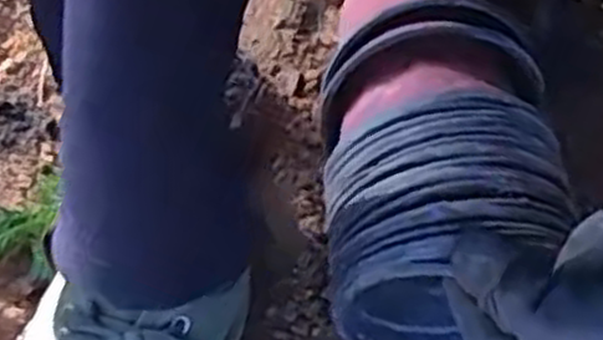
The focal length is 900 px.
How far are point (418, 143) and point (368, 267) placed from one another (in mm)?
52

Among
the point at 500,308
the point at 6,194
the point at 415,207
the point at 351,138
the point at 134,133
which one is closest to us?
the point at 134,133

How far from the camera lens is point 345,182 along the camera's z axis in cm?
36.6

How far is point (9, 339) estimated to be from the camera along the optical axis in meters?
0.395

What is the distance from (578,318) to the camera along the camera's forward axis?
271mm

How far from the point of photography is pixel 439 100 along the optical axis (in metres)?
0.364

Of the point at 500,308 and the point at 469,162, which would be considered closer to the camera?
the point at 500,308

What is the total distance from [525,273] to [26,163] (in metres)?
0.258

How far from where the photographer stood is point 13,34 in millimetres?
486

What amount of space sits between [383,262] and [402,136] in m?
0.053

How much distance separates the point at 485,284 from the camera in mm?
307

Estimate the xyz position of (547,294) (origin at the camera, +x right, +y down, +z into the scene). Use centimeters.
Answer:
(7.8, 3.9, 28.2)

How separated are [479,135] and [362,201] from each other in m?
0.052

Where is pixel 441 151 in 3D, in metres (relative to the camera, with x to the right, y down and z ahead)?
(0.054, -0.007, 0.346)

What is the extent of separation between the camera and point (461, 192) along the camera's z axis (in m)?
0.334

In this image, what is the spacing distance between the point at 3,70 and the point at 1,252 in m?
0.113

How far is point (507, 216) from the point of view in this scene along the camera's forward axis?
329mm

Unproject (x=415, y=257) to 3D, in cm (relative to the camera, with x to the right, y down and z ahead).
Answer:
(4.2, 3.2, 32.9)

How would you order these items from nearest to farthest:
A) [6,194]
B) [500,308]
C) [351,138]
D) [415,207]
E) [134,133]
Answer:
1. [134,133]
2. [500,308]
3. [415,207]
4. [351,138]
5. [6,194]

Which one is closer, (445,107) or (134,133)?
(134,133)

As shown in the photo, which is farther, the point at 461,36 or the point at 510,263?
the point at 461,36

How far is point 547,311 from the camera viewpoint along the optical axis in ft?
0.916

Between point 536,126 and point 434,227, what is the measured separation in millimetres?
71
